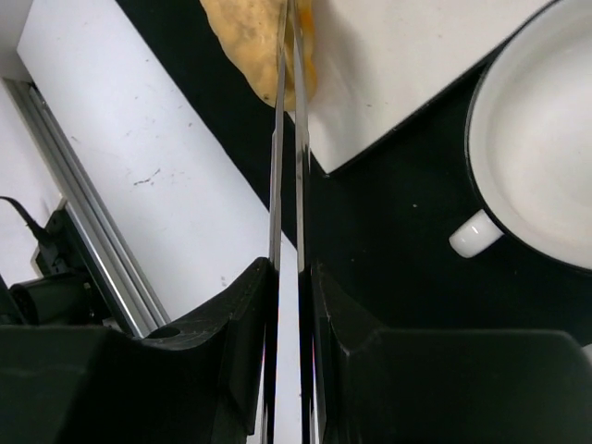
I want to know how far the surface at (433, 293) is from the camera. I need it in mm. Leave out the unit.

203

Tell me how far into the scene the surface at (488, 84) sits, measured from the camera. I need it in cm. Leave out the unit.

14.3

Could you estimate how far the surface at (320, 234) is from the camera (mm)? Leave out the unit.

237

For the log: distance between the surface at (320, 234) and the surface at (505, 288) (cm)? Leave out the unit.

10.9

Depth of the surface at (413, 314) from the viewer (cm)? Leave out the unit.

21.0

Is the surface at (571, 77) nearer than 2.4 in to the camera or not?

No

